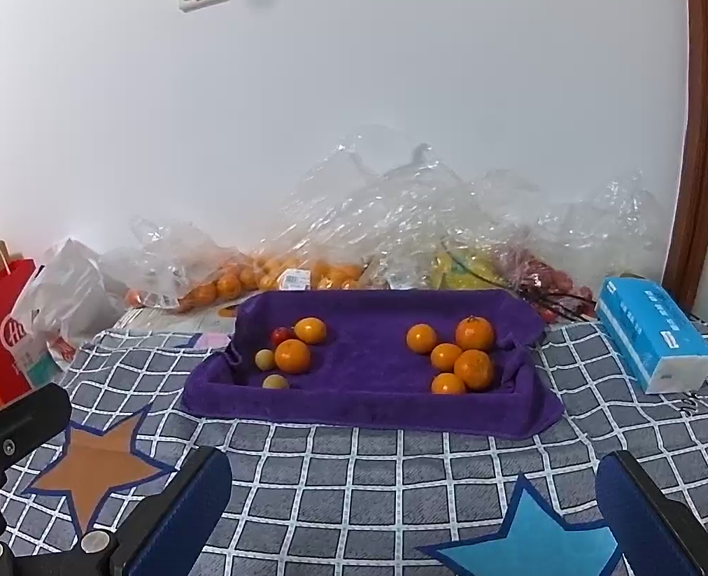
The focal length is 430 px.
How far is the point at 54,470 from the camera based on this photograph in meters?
0.358

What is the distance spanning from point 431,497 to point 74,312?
0.690m

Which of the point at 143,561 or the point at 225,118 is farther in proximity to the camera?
the point at 225,118

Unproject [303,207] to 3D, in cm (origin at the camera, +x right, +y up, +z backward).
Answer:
(-7.6, 12.0, -63.5)

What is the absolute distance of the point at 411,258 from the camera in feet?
1.949

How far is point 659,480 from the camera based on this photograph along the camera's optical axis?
0.275 metres

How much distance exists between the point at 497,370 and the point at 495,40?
473mm

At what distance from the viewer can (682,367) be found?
350mm

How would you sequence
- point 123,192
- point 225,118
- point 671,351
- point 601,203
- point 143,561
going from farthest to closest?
point 123,192, point 225,118, point 601,203, point 671,351, point 143,561

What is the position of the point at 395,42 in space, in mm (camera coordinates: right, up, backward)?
(49, 364, -564)

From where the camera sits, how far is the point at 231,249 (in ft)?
2.228

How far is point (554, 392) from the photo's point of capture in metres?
0.410

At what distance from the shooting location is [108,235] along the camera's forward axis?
771 millimetres

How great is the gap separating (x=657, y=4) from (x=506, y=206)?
454 millimetres

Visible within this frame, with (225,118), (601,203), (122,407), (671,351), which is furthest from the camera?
(225,118)

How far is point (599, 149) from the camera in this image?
58.2cm

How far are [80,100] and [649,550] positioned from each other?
93.6 centimetres

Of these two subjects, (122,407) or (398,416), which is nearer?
(398,416)

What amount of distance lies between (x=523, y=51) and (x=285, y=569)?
2.262 ft

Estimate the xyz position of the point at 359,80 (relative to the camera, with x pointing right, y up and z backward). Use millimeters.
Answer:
(1, 311, -598)

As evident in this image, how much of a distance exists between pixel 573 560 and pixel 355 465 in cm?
20.2

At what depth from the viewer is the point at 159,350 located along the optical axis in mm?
550

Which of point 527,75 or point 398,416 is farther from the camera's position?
point 527,75
